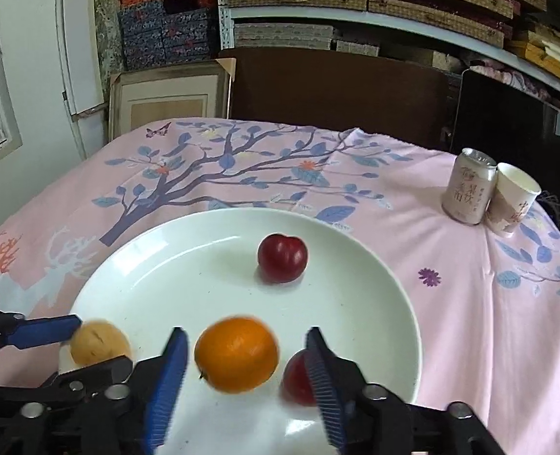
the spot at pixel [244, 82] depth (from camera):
111 centimeters
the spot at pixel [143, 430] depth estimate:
5 centimeters
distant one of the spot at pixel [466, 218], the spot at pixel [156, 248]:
the spot at pixel [466, 218]
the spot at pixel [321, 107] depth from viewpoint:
108 centimeters
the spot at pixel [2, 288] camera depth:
22 centimeters
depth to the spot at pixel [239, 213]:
29 centimeters
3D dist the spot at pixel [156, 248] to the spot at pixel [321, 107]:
100 centimeters
